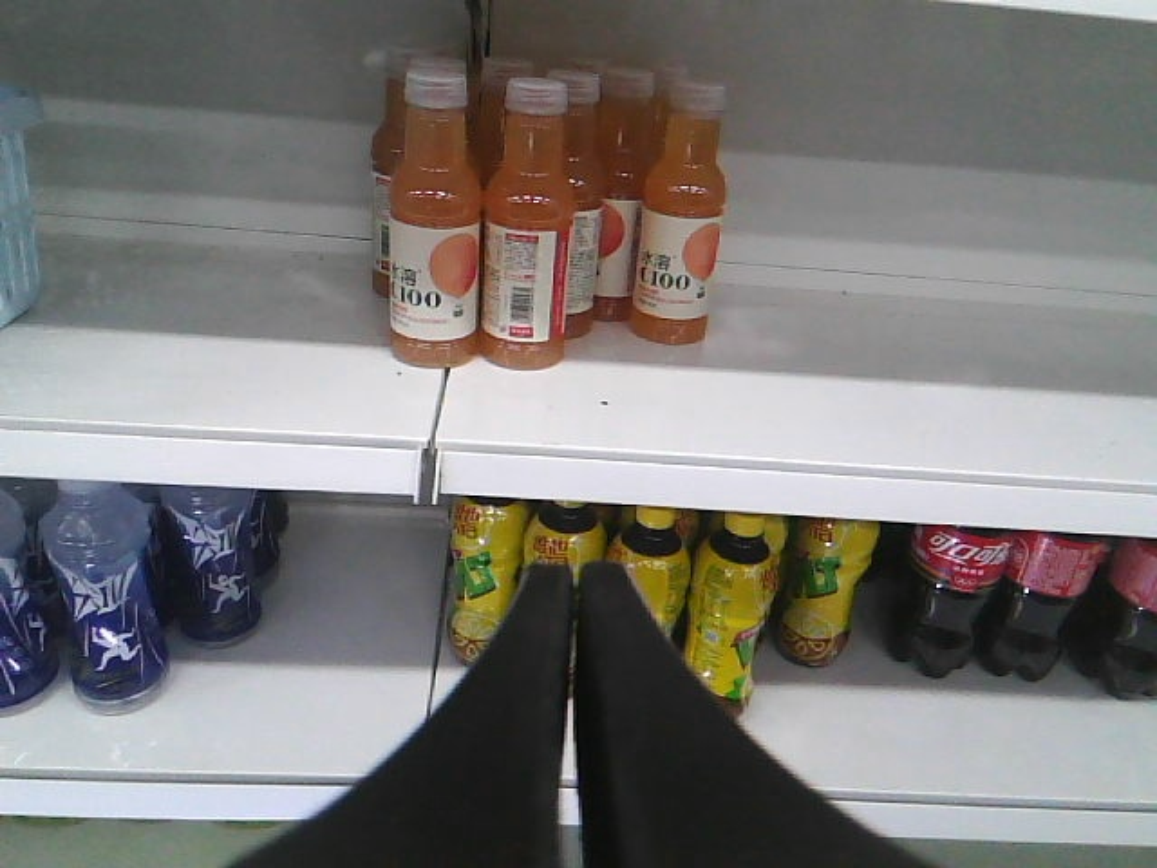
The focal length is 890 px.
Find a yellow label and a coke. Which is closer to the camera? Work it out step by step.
Yellow label: at (733, 595), depth ≈ 68.7 cm
Coke: at (1051, 568), depth ≈ 77.6 cm
Comparison: 68.7 < 77.6
Closer: yellow label
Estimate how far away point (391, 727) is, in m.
0.731
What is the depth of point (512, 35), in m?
0.763
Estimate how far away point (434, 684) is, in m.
0.774
